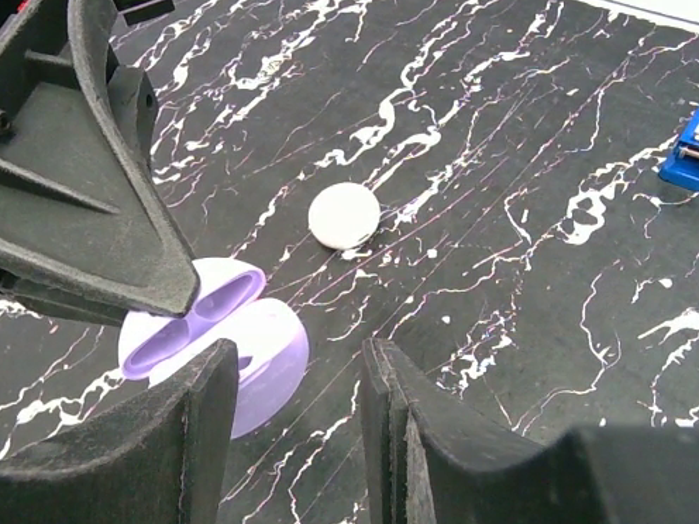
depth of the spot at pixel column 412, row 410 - 9.1 centimeters
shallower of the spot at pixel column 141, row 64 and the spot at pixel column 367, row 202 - the spot at pixel column 367, row 202
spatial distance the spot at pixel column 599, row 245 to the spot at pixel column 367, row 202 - 15.0 centimeters
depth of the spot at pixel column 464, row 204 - 38.3 centimeters
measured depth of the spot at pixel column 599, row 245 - 34.4 centimeters
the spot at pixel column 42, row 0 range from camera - 16.7 centimeters
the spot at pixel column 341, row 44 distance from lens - 50.2 centimeters
